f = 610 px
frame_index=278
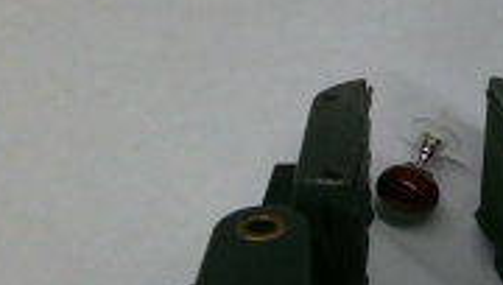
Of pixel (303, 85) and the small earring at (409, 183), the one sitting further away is pixel (303, 85).
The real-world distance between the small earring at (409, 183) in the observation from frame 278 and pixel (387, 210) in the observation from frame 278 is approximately 0.9cm.
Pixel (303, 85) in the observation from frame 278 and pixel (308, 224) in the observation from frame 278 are 6.2cm apart.
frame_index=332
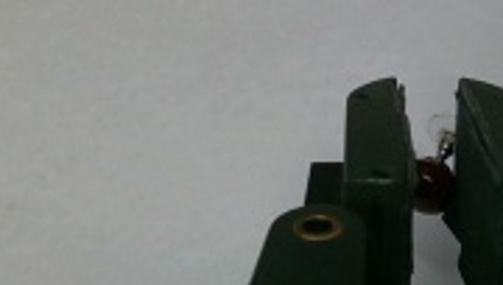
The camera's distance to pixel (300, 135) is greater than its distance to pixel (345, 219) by 6.8cm.
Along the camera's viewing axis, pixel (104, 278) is 14.0cm out.
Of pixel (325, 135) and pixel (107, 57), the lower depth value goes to pixel (325, 135).
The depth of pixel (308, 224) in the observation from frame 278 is 7.0cm.
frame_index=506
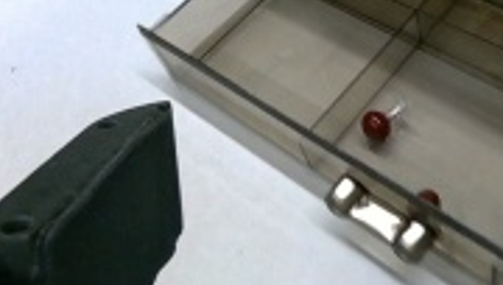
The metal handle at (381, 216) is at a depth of 17.8cm.
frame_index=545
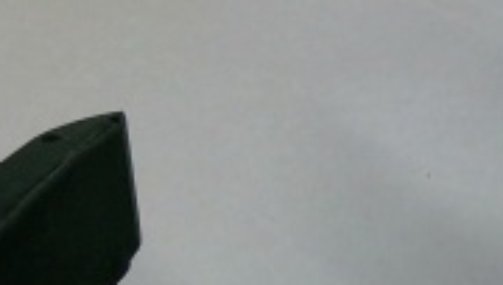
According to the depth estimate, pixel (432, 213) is 13.2cm from the camera.
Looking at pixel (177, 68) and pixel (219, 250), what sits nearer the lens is pixel (219, 250).
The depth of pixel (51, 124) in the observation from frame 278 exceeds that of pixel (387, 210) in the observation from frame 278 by 3.2cm.
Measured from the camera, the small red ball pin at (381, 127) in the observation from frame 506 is 20.7cm away.
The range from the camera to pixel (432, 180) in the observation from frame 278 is 10.4cm.
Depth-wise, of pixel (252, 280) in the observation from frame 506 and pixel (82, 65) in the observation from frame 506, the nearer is pixel (252, 280) in the observation from frame 506.
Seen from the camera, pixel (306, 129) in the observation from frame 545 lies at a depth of 15.6cm.
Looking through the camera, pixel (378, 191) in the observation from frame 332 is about 7.3cm away.
